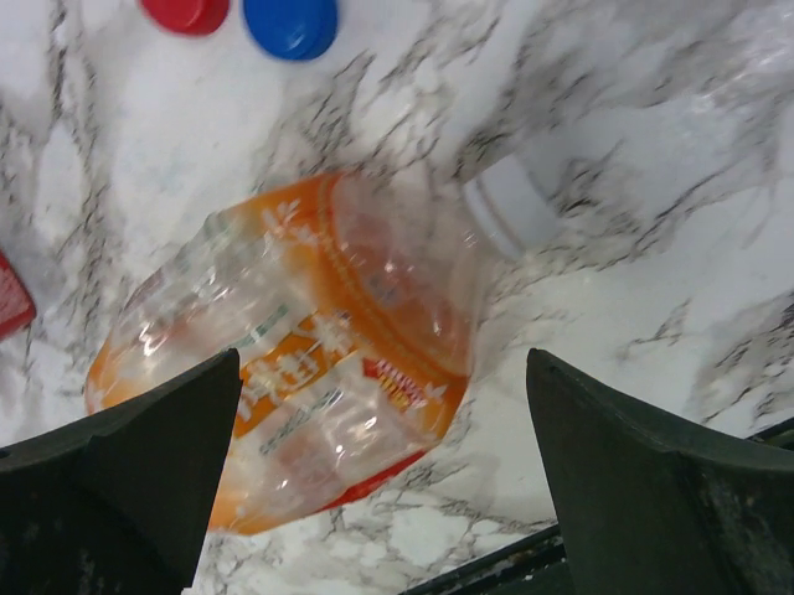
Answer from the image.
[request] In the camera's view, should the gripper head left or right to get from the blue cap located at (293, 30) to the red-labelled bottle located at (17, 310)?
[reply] Left.
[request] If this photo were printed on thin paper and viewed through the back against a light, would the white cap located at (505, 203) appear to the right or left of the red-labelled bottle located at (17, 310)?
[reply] Left.
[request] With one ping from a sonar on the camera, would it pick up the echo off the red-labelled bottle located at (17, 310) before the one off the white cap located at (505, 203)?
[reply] No.
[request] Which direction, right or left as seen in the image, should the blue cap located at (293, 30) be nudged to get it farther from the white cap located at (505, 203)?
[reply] Left.
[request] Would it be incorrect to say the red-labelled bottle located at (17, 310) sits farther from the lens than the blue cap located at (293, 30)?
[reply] No.
